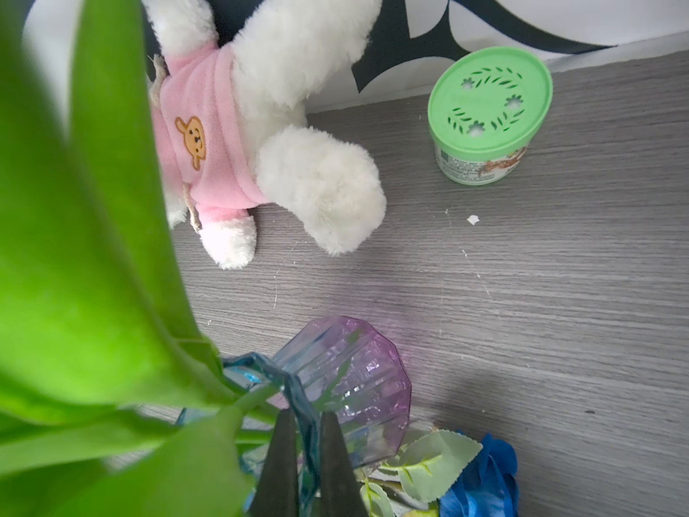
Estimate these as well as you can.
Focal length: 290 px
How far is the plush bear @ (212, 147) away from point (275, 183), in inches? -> 2.4 inches
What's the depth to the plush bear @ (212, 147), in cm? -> 22.5 centimetres
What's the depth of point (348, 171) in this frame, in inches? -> 7.2 inches
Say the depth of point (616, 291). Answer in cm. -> 19.1 centimetres
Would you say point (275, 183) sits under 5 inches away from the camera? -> no
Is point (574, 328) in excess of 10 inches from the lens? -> no
